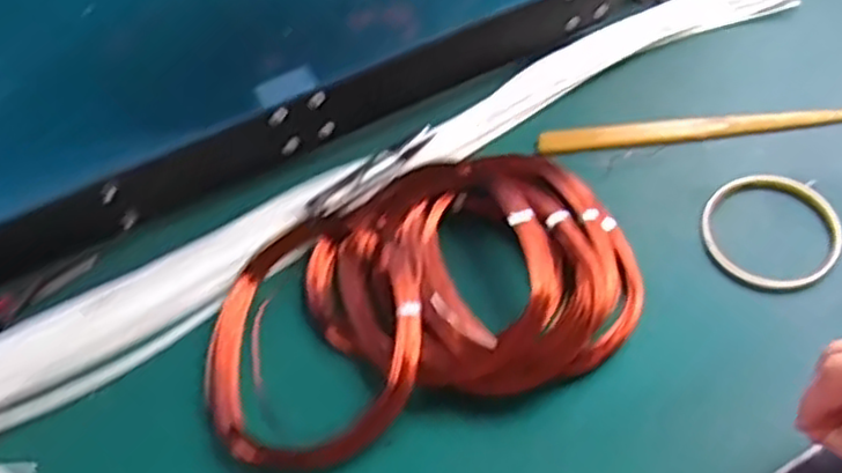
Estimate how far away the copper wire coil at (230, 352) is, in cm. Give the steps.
Edges: (312, 222), (312, 470)
Real size ≈ 14.3 cm
Size in pixels = 470 - 222 = 248 px
Focal length ≈ 800 px
Distance from the camera = focal length · real size / size in pixels = 800 · 14.3 / 248 = 46.1 cm
